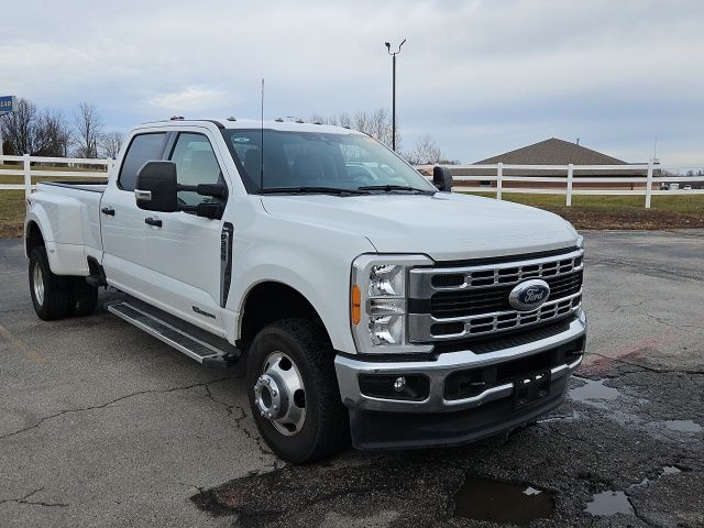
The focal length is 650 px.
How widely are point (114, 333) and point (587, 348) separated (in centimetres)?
454

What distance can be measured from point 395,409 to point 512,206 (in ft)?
5.70

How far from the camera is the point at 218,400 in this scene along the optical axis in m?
4.70

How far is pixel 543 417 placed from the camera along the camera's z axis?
439cm

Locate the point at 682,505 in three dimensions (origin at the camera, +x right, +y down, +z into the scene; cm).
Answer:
(165, 121, 324)

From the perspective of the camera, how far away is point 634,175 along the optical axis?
171 ft

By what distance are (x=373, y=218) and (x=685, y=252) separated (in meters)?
10.8

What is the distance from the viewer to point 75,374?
5.21m

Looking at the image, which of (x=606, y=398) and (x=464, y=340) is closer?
(x=464, y=340)

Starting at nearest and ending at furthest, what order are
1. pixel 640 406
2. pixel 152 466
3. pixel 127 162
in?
pixel 152 466
pixel 640 406
pixel 127 162

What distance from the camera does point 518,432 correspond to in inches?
162

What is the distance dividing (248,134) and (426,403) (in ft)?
8.04

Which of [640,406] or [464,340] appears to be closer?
[464,340]

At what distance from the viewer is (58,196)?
6.68 metres

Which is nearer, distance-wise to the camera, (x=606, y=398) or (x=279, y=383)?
(x=279, y=383)

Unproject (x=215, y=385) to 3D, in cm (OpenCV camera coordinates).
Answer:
(-106, 94, 502)

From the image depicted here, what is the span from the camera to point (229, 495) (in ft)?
11.0

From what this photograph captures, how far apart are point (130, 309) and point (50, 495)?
2.39m

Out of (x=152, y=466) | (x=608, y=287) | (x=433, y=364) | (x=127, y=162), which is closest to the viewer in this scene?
(x=433, y=364)

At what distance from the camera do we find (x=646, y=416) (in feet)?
14.4

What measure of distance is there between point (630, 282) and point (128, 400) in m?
7.19

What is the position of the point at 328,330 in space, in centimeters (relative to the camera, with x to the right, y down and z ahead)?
(-12, 33, 327)

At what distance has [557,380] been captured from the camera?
365 cm
